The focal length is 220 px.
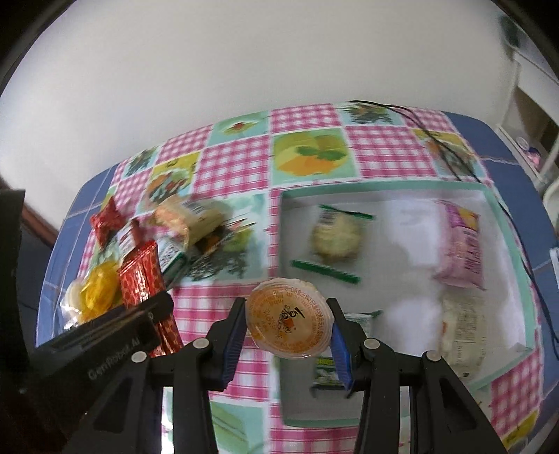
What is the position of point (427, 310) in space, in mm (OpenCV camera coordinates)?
(140, 62, 169)

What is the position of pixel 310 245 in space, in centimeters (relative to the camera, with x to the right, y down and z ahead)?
(2.8, -0.1, 22.2)

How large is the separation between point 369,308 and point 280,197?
0.471 feet

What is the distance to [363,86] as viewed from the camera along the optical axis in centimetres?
31.3

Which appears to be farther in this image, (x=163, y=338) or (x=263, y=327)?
(x=163, y=338)

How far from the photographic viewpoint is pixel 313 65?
28.8 centimetres

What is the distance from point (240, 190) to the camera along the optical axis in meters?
0.278

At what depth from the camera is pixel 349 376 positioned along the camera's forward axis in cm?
6.4

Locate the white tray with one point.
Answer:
[504, 225]

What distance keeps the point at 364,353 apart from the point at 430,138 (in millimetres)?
370

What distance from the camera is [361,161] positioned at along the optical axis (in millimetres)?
264

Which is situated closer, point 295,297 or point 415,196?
point 295,297

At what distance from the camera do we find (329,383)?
0.139 m

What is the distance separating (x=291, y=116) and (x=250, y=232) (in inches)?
9.50

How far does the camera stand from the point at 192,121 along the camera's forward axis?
0.373 m

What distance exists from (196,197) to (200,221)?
0.077 metres

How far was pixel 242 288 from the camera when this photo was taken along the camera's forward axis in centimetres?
21.8

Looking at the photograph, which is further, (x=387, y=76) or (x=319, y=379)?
(x=387, y=76)
